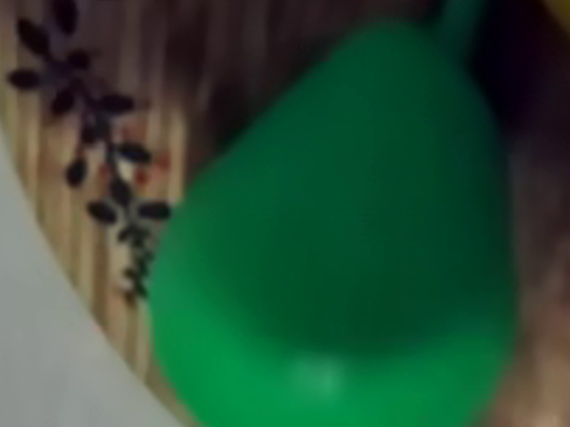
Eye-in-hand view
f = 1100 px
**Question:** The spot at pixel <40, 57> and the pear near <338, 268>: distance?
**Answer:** 8.8 centimetres

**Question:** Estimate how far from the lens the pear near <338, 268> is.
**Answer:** 17.4 centimetres

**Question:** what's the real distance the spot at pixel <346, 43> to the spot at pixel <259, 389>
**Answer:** 6.2 centimetres

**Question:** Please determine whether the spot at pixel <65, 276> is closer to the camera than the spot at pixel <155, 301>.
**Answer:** No

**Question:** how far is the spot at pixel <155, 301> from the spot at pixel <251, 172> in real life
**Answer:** 2.8 centimetres

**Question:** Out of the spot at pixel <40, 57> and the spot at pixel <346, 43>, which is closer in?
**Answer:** The spot at pixel <346, 43>

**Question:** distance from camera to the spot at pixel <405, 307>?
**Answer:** 17.4 centimetres

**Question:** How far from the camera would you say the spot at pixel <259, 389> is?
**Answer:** 17.8 centimetres

